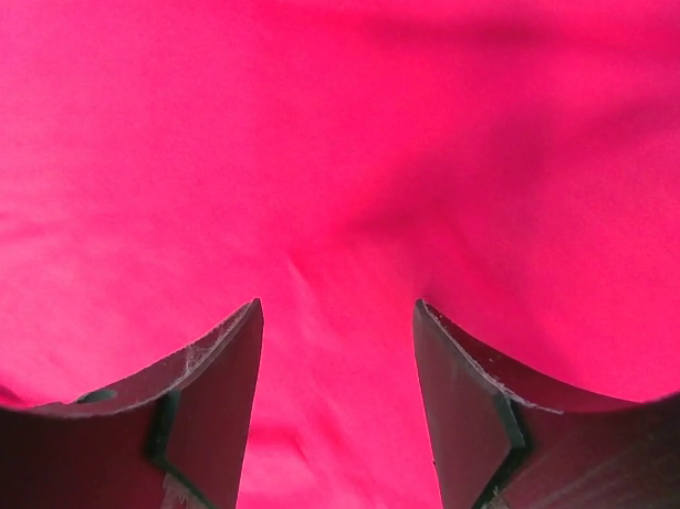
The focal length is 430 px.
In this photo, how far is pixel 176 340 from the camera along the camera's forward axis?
0.741 feet

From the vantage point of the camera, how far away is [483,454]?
0.077 metres

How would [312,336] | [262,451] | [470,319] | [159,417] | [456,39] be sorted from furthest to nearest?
[262,451] > [312,336] > [470,319] > [456,39] > [159,417]

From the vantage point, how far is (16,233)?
0.248m

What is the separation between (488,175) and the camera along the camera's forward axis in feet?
0.514

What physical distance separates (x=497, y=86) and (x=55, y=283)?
0.250m

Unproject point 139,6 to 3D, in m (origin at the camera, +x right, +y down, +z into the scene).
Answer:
(-0.088, -0.109, 0.188)

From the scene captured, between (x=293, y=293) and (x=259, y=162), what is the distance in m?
0.060

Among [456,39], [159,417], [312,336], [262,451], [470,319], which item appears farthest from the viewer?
[262,451]

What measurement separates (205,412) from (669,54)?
0.165m

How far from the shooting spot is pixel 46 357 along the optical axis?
0.867ft

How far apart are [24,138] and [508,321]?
0.257 m

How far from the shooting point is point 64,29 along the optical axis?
20.4cm

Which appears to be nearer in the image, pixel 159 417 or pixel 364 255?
pixel 159 417

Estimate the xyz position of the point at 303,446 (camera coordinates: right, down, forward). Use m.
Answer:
(-0.018, 0.096, 0.214)

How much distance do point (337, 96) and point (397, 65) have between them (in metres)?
0.026

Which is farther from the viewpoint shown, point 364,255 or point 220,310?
point 220,310

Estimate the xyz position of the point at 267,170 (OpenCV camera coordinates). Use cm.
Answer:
(-3.1, -3.6, 18.7)

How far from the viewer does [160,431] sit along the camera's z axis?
0.067 m

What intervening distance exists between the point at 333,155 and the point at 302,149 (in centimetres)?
1.4

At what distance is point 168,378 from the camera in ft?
0.278

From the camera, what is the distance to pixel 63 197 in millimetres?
229

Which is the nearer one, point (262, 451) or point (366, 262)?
point (366, 262)
